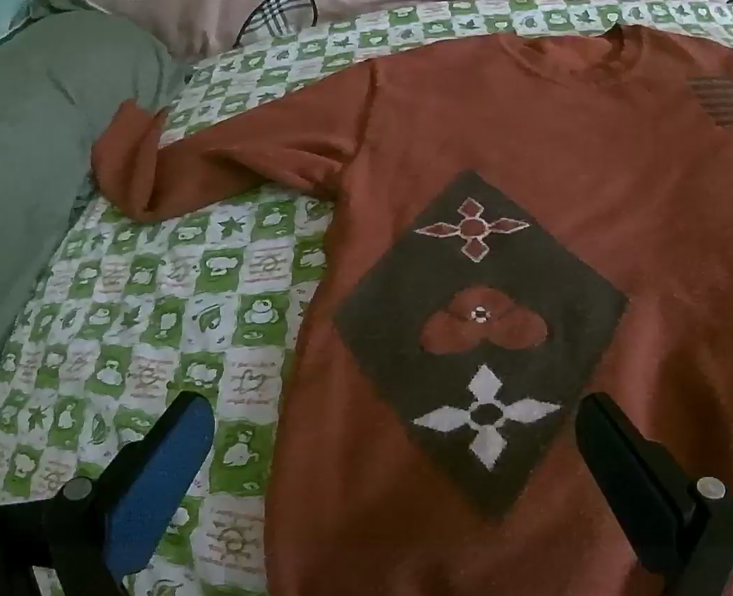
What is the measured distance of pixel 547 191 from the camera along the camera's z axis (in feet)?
0.956

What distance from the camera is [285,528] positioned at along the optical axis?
18.6 cm

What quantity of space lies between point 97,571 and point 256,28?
2.127ft

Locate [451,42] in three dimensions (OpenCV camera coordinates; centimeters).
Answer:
(9.2, -28.5, 42.1)

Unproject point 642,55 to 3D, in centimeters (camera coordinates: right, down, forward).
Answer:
(30.3, -26.6, 35.5)

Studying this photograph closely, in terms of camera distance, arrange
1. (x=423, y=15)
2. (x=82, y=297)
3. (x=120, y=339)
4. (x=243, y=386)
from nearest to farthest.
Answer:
(x=243, y=386), (x=120, y=339), (x=82, y=297), (x=423, y=15)

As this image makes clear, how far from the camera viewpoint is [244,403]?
0.814 ft

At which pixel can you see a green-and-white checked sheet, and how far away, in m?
(136, 332), 0.302 m

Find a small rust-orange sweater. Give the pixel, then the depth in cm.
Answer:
(650, 233), 24.9 cm

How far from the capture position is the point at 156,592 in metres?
0.177

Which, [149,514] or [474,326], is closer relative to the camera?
[149,514]

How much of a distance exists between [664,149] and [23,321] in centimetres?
62.3

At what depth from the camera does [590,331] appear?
0.727 feet

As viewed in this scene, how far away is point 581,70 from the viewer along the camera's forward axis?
1.227ft

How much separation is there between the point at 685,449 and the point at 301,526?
19.6 centimetres

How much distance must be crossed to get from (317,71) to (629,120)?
0.347 m

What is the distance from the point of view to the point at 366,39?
1.580ft

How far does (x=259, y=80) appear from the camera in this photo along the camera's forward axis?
479mm

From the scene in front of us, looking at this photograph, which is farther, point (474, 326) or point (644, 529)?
point (474, 326)
